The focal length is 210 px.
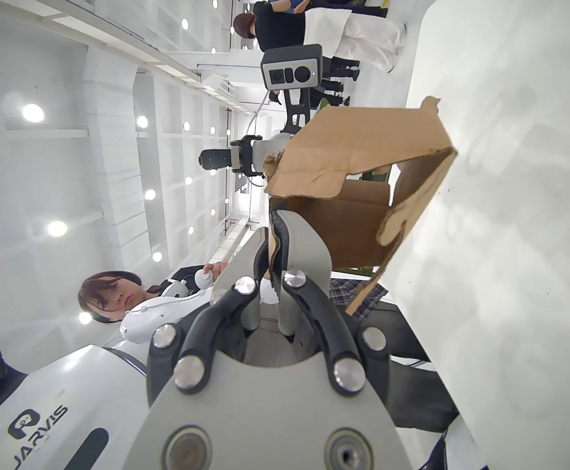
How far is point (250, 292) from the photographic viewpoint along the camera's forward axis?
0.080 metres

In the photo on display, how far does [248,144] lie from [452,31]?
1.296ft

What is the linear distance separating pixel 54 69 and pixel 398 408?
15.459 feet

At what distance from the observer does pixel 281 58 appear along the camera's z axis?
220 mm

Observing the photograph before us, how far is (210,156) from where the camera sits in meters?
0.244

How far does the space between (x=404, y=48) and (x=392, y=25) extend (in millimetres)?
219

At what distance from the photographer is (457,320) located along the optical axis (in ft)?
0.912

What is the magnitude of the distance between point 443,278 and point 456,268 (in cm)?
3.0

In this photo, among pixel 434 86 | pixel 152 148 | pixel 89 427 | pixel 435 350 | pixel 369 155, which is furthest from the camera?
pixel 152 148

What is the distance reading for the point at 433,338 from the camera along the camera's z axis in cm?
32.2

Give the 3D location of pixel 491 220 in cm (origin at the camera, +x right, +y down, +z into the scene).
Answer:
(25.9, -0.9, 23.7)

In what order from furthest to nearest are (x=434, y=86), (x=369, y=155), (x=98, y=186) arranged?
(x=98, y=186)
(x=434, y=86)
(x=369, y=155)

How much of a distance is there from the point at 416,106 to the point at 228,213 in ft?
21.892

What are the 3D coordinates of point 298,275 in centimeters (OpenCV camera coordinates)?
(0.8, 2.0, 8.6)

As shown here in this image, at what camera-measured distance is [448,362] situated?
0.282 meters

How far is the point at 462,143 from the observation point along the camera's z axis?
0.950 feet

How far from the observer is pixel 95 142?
318.9 centimetres

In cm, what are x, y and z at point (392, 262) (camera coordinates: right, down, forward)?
(26.2, 8.1, 47.8)

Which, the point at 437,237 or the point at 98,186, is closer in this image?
the point at 437,237

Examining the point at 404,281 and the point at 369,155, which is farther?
the point at 404,281

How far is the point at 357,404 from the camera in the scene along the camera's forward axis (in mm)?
51

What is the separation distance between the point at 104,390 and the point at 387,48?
8.188 ft

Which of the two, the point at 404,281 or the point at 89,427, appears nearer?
the point at 89,427
